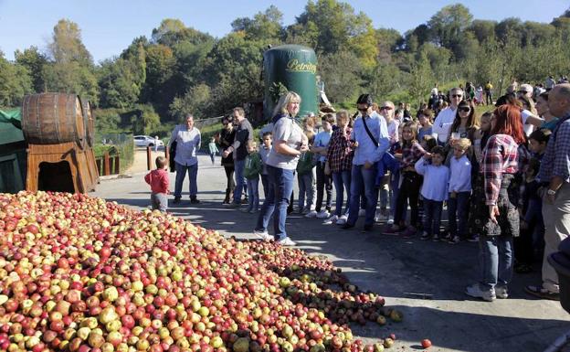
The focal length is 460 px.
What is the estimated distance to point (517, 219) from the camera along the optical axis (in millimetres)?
4273

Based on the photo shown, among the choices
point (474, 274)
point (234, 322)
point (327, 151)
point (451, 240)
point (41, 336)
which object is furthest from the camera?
point (327, 151)

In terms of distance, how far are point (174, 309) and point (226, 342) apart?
0.47m

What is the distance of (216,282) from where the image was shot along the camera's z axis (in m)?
4.04

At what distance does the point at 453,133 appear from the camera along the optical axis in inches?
261

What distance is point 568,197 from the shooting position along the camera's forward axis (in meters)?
4.18

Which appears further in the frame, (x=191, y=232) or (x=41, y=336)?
(x=191, y=232)

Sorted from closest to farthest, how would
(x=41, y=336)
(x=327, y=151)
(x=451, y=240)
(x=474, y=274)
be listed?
1. (x=41, y=336)
2. (x=474, y=274)
3. (x=451, y=240)
4. (x=327, y=151)

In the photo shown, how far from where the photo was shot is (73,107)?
9.75 metres

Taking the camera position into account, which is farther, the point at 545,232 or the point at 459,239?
the point at 459,239

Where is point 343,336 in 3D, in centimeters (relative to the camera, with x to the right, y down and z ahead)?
(47, 127, 365)

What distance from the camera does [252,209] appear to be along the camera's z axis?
868 cm

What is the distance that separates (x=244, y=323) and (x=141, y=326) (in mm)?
788

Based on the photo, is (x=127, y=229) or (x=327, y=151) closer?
(x=127, y=229)

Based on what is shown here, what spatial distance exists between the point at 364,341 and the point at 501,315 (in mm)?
1345

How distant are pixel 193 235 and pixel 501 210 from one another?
3.03 metres

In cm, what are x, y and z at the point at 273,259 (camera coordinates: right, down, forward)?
(-13, 94, 519)

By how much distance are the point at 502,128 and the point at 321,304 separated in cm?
236

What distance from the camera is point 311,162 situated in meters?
8.23

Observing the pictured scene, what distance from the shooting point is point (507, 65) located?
34656 mm

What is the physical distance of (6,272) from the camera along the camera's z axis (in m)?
3.52

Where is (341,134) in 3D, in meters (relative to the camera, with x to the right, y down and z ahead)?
(0.90, -0.66, 7.39)

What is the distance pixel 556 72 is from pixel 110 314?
37.5m
